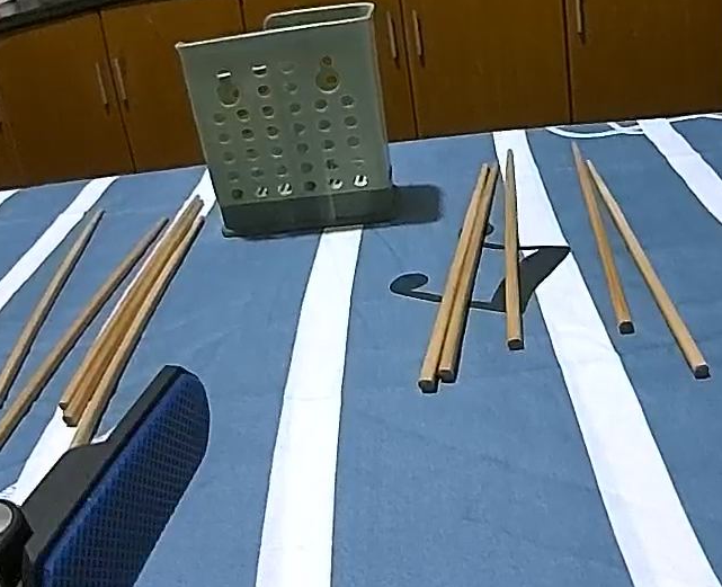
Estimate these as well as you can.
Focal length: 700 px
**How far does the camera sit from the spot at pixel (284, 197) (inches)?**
19.1

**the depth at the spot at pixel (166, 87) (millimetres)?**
1637

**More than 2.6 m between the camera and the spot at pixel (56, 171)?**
no

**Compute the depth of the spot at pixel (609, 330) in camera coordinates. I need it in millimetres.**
330

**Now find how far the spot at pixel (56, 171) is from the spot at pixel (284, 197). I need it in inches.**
61.2

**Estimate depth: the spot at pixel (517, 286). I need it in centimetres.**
37.2

